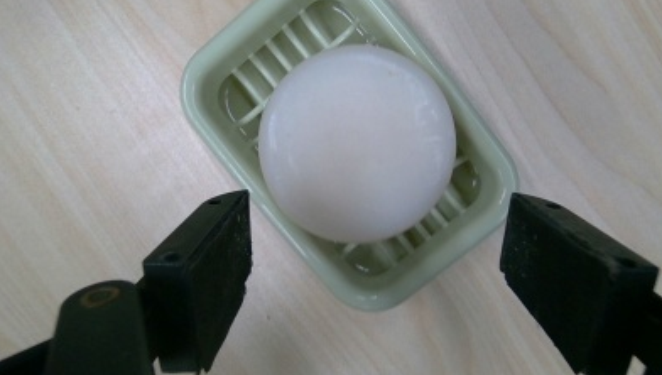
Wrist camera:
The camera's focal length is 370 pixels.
Question: Okay, point (330,259) versus the round white soap: which one's closer to the camera? Format: JSON
Answer: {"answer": "round white soap"}

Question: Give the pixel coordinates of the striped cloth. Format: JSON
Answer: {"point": null}

Question: what is distance of point (260,157) to the camera
Answer in mm. Format: JSON
Answer: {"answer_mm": 121}

Question: Locate the pale green slatted soap dish with one point. Format: JSON
Answer: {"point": [203, 73]}

Question: Compared with point (536,286), is point (414,73) closer to the camera? Format: JSON
Answer: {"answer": false}

